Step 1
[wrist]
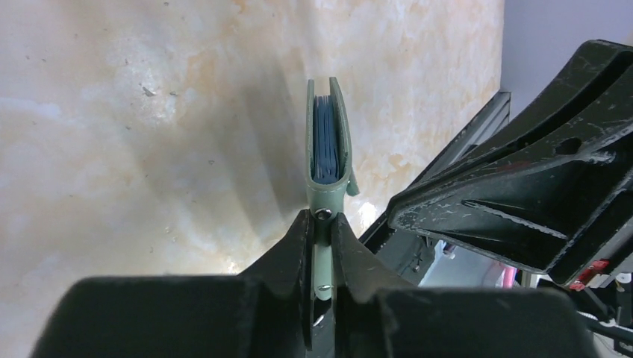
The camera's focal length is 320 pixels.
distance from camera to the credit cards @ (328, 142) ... 13.4 cm
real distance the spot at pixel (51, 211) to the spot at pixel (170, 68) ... 7.7 cm
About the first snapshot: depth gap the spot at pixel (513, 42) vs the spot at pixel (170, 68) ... 43.1 cm
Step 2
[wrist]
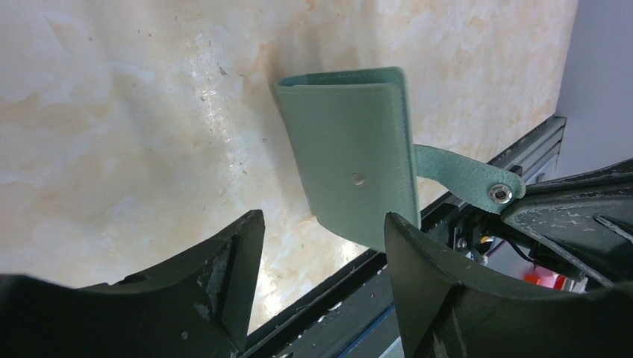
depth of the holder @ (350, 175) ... 18.4 cm
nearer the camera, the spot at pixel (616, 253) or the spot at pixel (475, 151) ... The spot at pixel (616, 253)
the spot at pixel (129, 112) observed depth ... 14.4 cm
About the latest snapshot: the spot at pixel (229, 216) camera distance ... 19.4 cm
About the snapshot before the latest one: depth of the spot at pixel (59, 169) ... 12.4 cm
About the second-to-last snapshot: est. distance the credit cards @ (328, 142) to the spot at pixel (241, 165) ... 7.4 cm
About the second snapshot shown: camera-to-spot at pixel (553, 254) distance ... 36.0 cm
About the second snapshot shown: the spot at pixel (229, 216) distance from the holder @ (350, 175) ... 7.6 cm
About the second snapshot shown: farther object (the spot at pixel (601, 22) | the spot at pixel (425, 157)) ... The spot at pixel (601, 22)
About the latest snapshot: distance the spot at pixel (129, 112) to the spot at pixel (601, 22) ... 68.8 cm
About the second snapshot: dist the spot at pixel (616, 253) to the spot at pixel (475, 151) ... 25.4 cm
